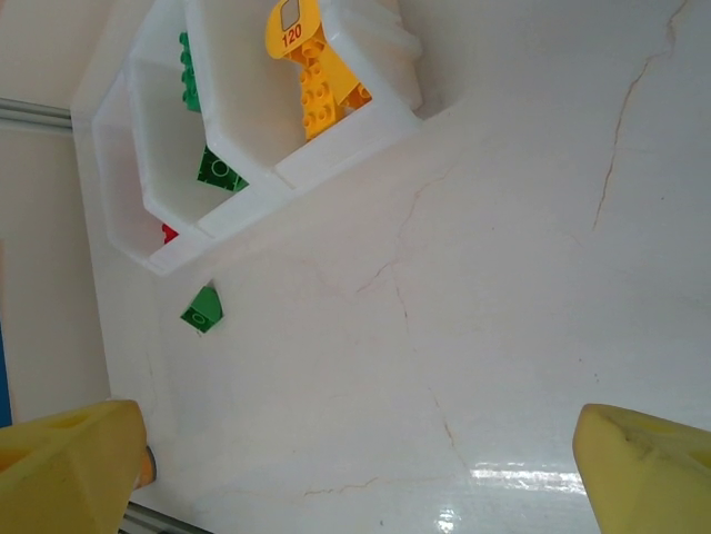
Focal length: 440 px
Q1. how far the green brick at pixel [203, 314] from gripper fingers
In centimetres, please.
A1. Approx. 37.0 centimetres

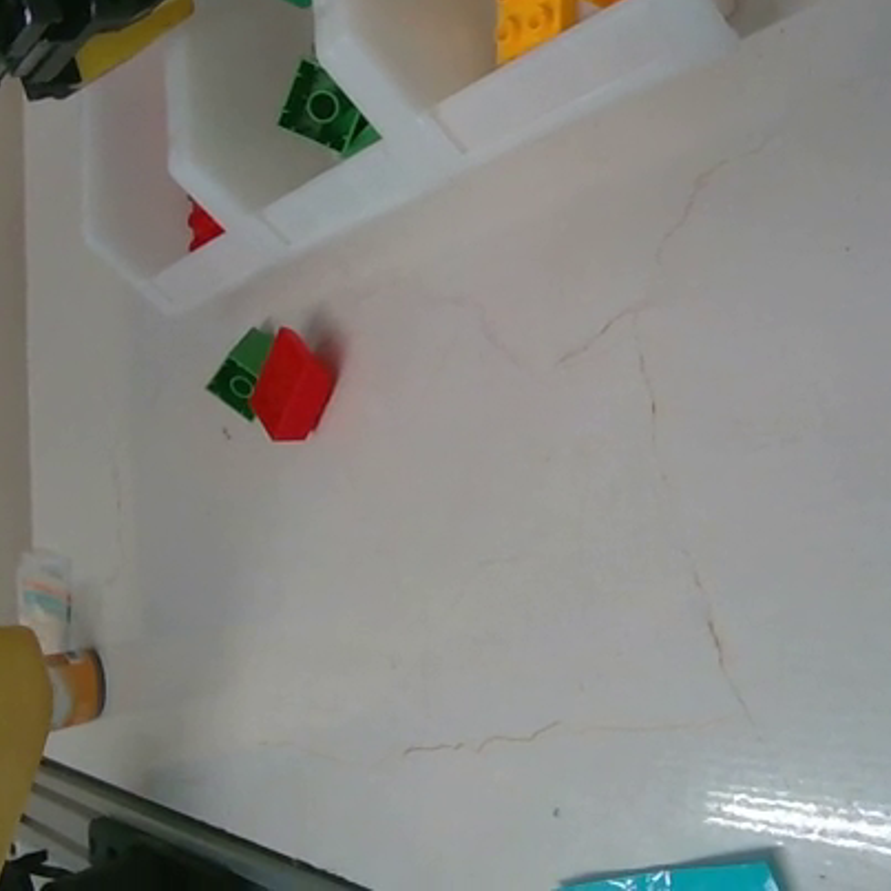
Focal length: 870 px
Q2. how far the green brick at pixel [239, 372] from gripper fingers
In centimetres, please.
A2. Approx. 37.9 centimetres

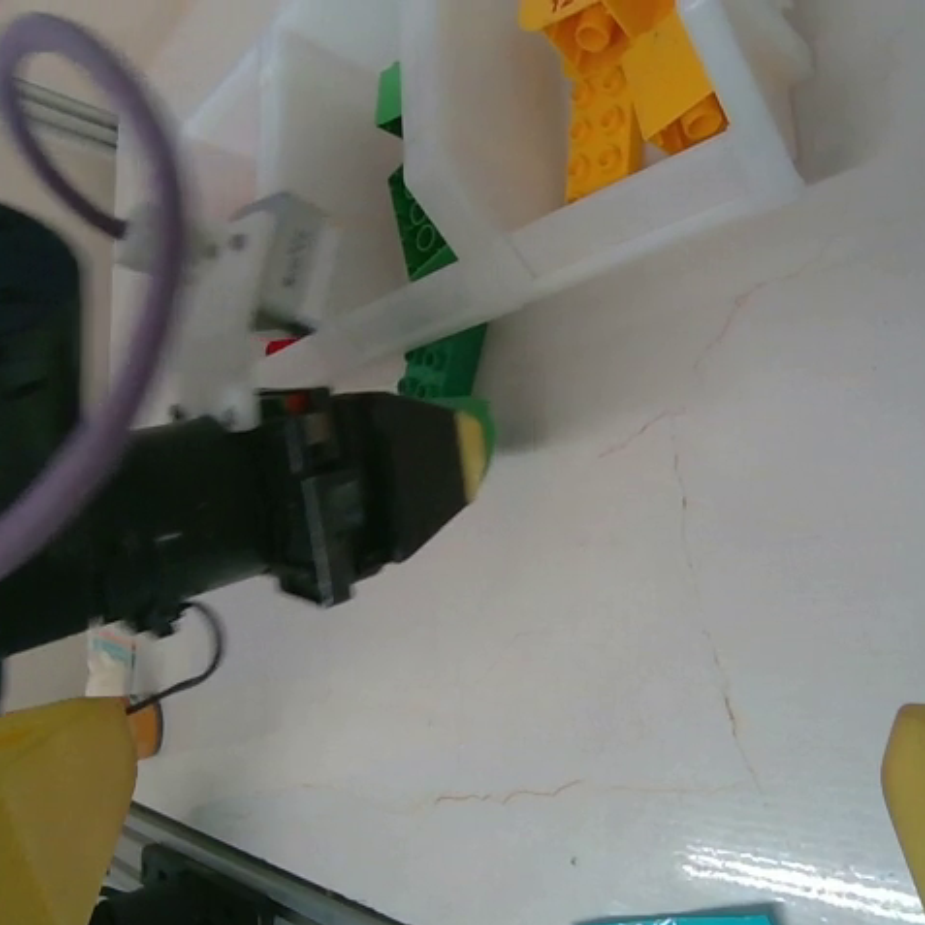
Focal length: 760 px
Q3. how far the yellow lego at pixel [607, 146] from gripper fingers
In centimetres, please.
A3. Approx. 26.7 centimetres

